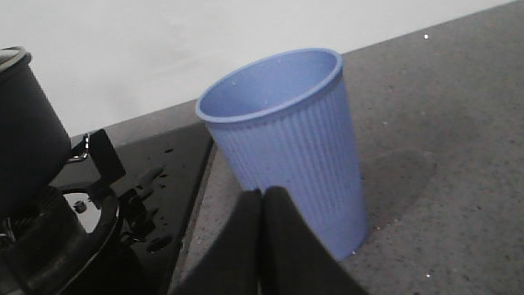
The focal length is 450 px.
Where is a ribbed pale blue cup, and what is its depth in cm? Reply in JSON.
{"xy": [276, 116], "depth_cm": 21.1}
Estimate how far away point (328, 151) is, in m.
0.229
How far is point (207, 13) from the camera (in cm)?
54.6
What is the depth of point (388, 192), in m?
0.305
